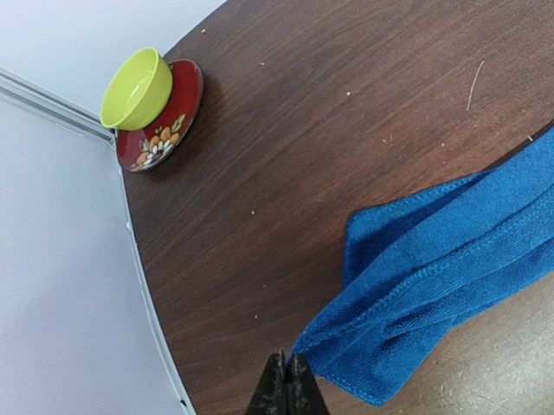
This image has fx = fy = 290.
**Distance of the spot at x=409, y=167 from the lens?
A) 133 mm
B) 195 mm**
B

**Report the depth value at the spot at x=421, y=17.
A) 211 mm
B) 306 mm**
A

**For this image, determine the depth of the spot at x=74, y=164.
A) 746 mm
B) 353 mm**
B

**Is the spot at x=423, y=114 nearer to the point the photo was taken from than the spot at x=406, y=309?
A) Yes
B) No**
B

**distance from camera to the spot at x=505, y=341?
A) 140 mm
B) 250 mm
C) 445 mm**
A

**Can you measure the spot at x=505, y=341 to the spot at x=420, y=402?
A) 217 mm
B) 70 mm
C) 382 mm
D) 123 mm**
B

